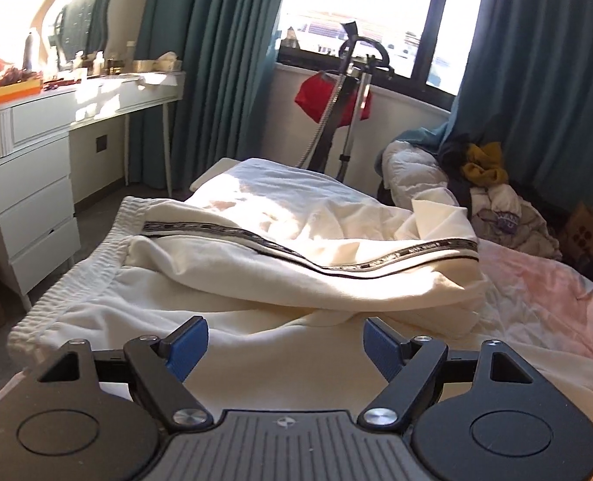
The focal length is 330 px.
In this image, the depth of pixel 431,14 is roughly 135 cm.
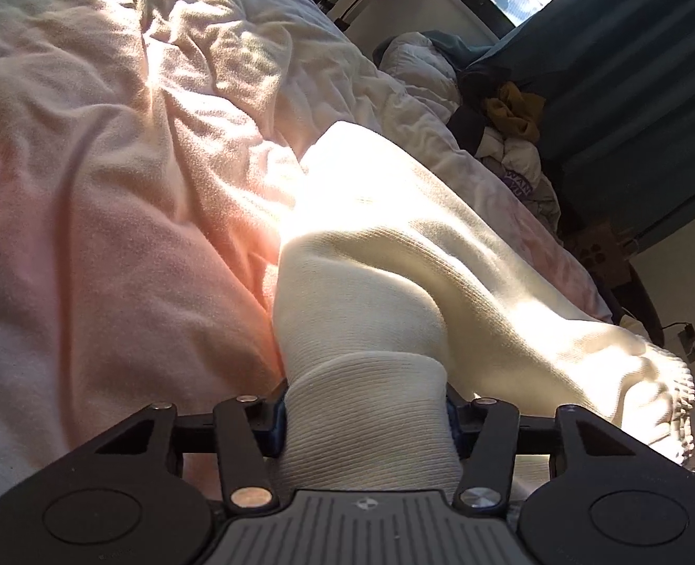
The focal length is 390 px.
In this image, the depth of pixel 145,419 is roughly 9 cm.
